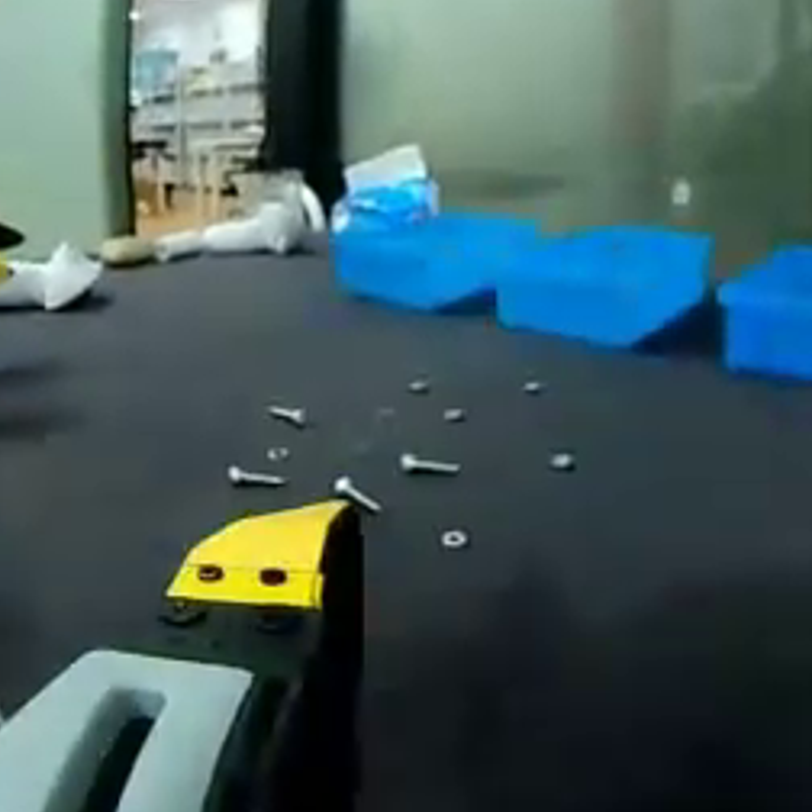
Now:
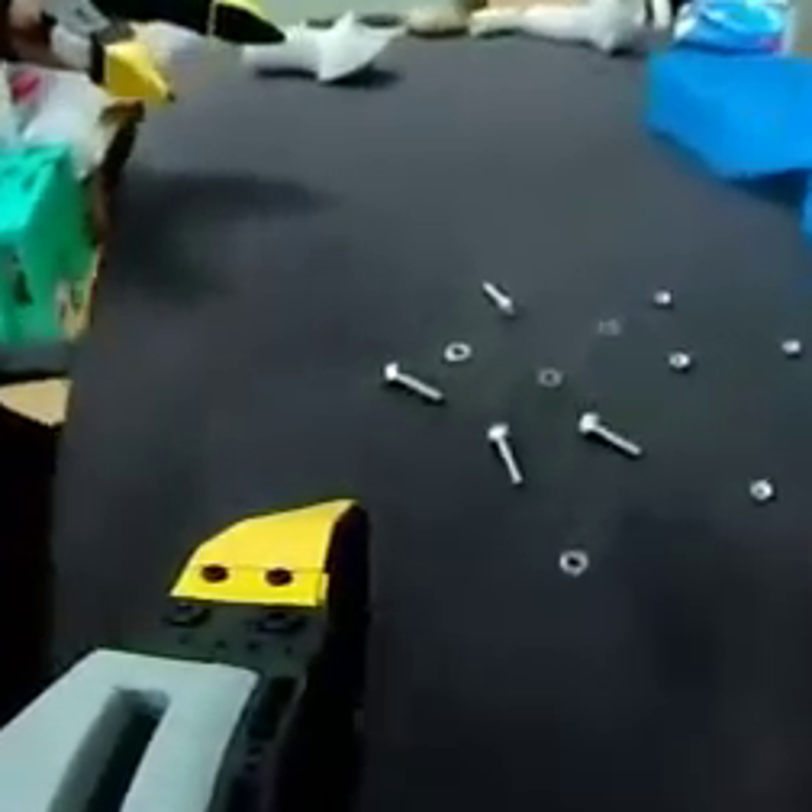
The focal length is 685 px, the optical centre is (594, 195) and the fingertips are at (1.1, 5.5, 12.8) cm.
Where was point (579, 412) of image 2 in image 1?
[397, 459]
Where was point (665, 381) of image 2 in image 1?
[449, 428]
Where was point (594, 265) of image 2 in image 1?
[353, 381]
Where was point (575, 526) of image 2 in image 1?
[439, 519]
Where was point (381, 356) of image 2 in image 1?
[219, 466]
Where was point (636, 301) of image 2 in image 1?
[399, 392]
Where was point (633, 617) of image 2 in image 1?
[511, 571]
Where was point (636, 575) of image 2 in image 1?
[503, 533]
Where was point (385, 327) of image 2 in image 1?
[198, 455]
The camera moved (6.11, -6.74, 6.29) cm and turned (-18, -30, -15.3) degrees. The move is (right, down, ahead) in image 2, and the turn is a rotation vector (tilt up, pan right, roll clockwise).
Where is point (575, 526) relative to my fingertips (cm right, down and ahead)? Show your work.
Match in image 1: (439, 519)
Lens distortion: significant, but it mostly cancels in the depth
Corrected for the turn = (439, 519) rotated by (18, 30, 15.3) degrees = (756, 281)
Disparity in y = 281 - 526 = -245 px
Pixels from centre = 281 - 195 = 86 px
Depth = (focal length × move down - pixels from centre × move ahead) / disparity = (685 × (-6.74) - 86 × 6.29) / (-245) = (-4616.9 - 540.94) / (-245) = -5157.84 / (-245) = 21.1 cm
Right of the camera ≈ -0.7 cm
Down from the camera ≈ 11.2 cm
From the fingertips = (right, down, depth) - fingertips = (-0.7, 11.2, 21.1) - (1.1, 5.5, 12.8) = (-1.8, 5.7, 8.3) cm
Would the fingertips close on that exact spot? no
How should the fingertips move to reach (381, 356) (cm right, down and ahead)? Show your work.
Match in image 1: (219, 466)
Lens distortion: too large to triangulate
Estimated depth ≈ 27.3 cm
Right of the camera ≈ -9.0 cm
Down from the camera ≈ 6.8 cm
From the fingertips = (right, down, depth) - fingertips = (-9.0, 6.8, 27.3) - (1.1, 5.5, 12.8) = (-10.1, 1.3, 14.5) cm
Would the fingertips close on that exact spot? no
